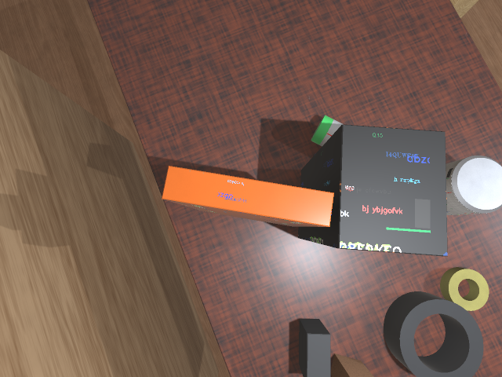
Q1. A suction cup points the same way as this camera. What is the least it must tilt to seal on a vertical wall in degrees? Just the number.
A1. 82

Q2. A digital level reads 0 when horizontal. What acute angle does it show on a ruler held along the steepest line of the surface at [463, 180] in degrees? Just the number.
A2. 0

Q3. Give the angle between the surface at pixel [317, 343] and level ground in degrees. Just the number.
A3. 0

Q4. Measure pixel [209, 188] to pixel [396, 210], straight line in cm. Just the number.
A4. 16

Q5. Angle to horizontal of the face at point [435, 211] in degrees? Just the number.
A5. 0

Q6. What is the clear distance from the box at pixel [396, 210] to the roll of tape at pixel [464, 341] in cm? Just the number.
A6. 10

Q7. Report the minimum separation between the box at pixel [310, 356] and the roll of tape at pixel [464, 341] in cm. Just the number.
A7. 10

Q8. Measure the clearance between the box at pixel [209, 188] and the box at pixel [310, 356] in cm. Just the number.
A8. 14

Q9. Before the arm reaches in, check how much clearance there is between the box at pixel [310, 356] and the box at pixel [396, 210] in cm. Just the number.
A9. 12

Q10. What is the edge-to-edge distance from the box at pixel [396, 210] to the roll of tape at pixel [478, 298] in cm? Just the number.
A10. 14

